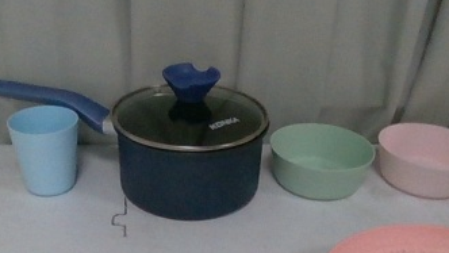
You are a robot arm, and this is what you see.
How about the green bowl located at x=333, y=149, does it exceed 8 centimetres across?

Yes

